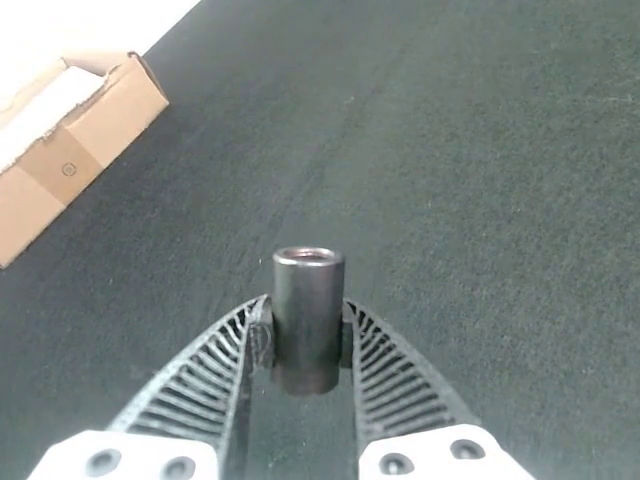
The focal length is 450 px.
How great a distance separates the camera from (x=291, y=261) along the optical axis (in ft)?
0.377

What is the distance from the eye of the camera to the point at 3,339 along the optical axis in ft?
0.959

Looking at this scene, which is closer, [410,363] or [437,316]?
[410,363]

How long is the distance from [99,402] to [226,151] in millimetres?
180

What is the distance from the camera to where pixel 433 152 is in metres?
0.254

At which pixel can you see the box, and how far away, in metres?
(70, 130), 0.353 metres

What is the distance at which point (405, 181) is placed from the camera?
248 mm

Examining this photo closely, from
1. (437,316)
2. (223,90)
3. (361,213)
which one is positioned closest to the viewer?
(437,316)

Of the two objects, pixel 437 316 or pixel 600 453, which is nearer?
pixel 600 453

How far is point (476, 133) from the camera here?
0.251 meters

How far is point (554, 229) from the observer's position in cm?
20.1

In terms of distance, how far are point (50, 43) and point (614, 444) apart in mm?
553

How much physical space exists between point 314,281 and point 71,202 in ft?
1.077

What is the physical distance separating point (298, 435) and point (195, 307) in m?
0.097

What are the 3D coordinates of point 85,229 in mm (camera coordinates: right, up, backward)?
(-181, 8, -334)

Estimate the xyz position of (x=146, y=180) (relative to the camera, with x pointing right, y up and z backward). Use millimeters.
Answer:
(-140, 46, -343)

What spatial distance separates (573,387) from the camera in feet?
0.533

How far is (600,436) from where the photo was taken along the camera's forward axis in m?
0.151
